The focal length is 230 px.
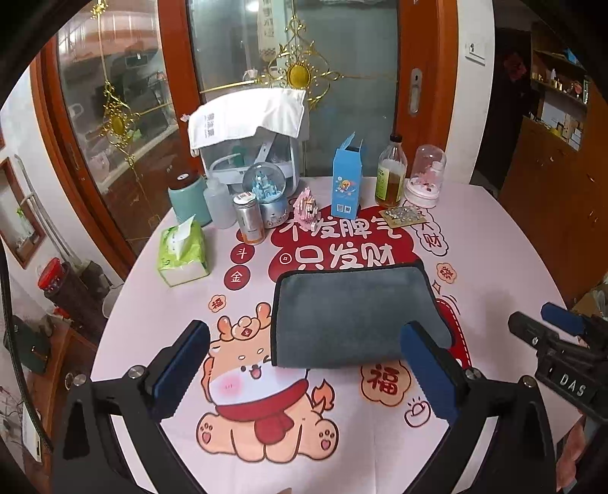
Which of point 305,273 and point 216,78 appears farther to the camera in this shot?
point 216,78

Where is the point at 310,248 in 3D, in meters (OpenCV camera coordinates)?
(0.016, -0.019, 0.503)

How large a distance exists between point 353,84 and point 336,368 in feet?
2.358

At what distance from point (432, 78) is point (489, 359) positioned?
0.746 metres

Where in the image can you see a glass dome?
(425, 178)

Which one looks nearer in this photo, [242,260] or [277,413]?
[277,413]

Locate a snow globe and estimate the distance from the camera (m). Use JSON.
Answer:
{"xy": [265, 193], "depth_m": 0.513}

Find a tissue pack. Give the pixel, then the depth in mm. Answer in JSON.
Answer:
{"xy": [182, 250], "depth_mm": 424}

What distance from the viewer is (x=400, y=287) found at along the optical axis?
0.407 meters

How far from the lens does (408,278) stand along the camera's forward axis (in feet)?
1.363

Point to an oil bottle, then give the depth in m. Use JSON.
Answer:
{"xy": [391, 175], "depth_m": 0.519}

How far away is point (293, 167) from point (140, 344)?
538mm

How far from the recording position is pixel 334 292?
1.351ft

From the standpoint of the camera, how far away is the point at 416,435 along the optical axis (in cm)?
23.5

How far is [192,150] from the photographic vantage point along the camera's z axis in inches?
20.26

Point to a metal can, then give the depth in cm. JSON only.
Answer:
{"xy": [249, 220], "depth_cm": 47.3}

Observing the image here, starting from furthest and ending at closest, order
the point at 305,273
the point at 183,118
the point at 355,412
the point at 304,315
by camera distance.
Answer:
1. the point at 183,118
2. the point at 305,273
3. the point at 304,315
4. the point at 355,412

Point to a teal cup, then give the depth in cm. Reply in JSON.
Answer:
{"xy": [189, 198], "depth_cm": 51.0}

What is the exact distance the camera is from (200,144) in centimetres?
48.4

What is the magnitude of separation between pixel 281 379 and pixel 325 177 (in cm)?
60.8

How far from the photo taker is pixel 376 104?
0.586 metres

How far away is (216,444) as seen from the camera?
0.242 metres

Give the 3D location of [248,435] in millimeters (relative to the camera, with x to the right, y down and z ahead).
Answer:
(-77, 254, 256)
